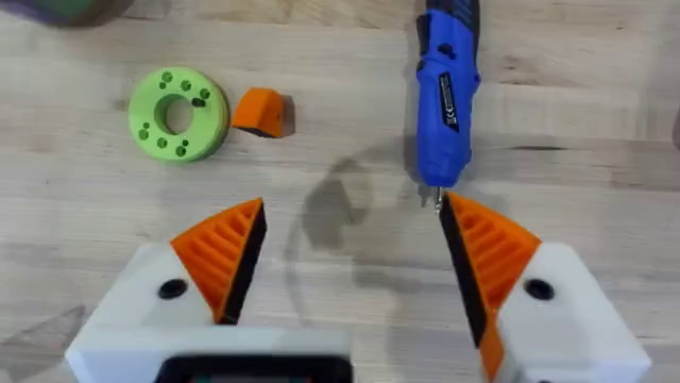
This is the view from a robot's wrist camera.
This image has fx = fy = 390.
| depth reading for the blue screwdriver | 32.5 cm |
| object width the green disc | 9.1 cm |
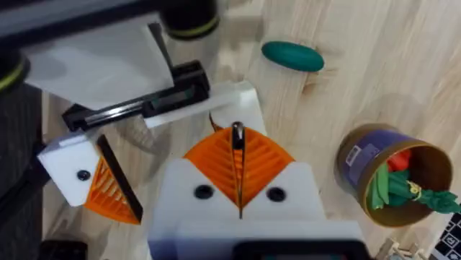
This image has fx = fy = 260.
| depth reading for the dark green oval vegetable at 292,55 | 35.2 cm |
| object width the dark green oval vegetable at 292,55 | 3.2 cm |
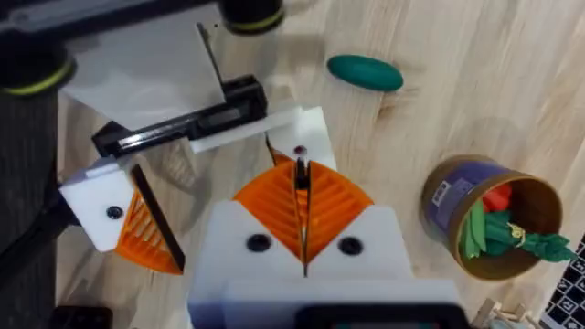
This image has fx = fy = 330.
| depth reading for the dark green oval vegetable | 36.8 cm |
